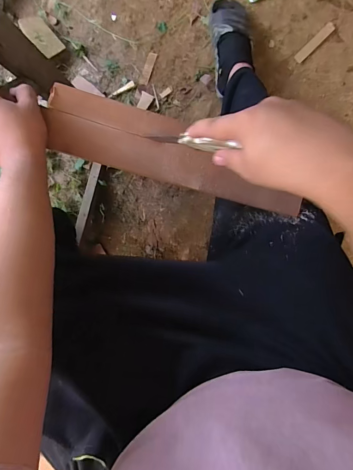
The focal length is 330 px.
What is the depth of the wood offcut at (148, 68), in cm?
102.3
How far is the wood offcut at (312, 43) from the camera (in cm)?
94.1
